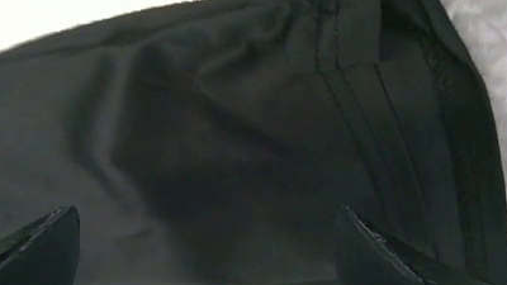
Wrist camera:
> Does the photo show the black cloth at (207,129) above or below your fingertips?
above
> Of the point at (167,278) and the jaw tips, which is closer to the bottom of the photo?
the point at (167,278)
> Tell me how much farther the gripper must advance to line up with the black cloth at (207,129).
4.6 cm
